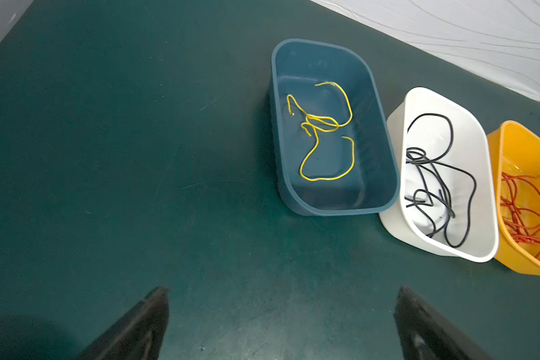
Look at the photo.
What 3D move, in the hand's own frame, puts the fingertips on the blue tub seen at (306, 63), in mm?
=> Right 48 mm, up 65 mm and forward 345 mm.
